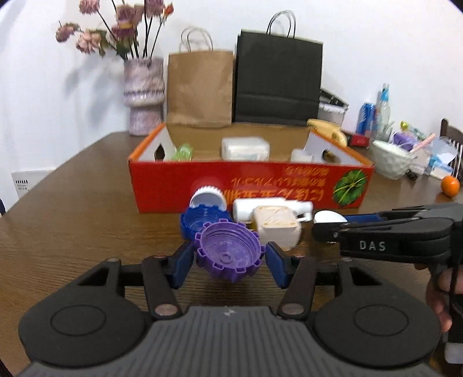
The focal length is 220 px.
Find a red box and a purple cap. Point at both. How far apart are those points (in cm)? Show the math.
Red box: pixel (164, 186), depth: about 24.0 cm
Purple cap: pixel (230, 251), depth: about 15.8 cm
Difference in the image plane: about 9.1 cm
Depth difference = 24.0 - 15.8 = 8.2 cm
Straight-line distance = sqrt(difference in the image plane^2 + depth difference^2) = sqrt(9.1^2 + 8.2^2) = 12.2 cm
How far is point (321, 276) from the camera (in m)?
0.09
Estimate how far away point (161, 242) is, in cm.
21.6
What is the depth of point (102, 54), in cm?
43.4
